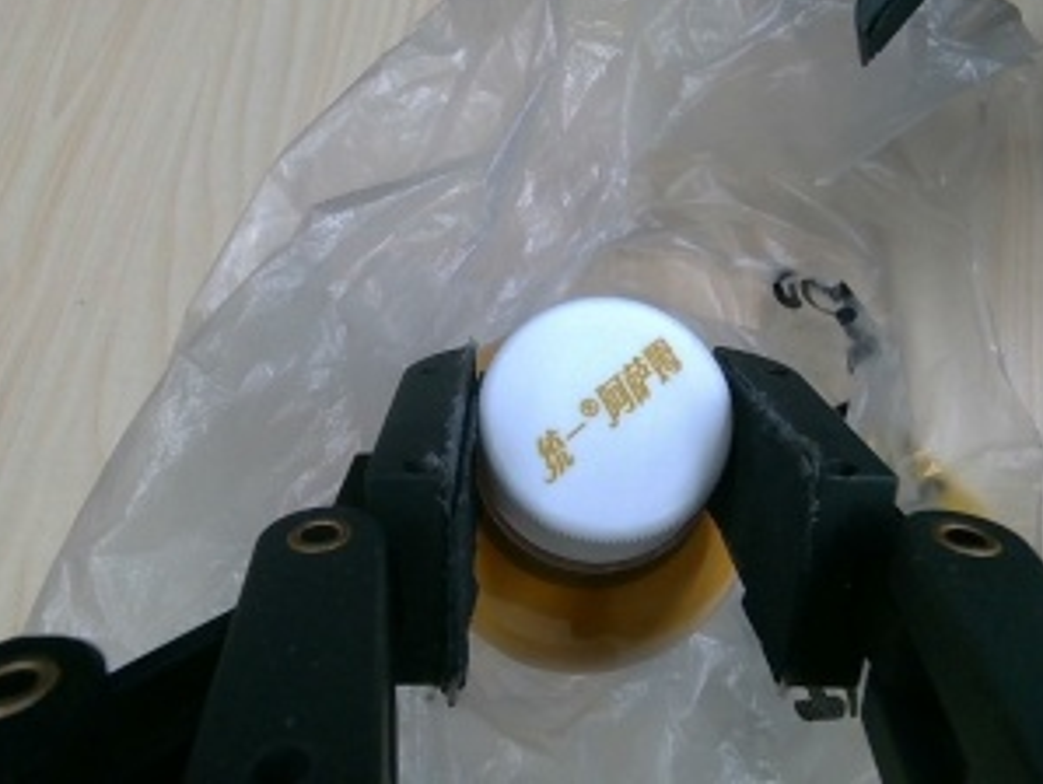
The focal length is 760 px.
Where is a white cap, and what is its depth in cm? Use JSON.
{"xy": [603, 407], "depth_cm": 9.0}
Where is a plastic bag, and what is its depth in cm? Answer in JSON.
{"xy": [624, 131], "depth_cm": 20.3}
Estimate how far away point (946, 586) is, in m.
0.062
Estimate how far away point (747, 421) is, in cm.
8.9
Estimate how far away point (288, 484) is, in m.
0.172
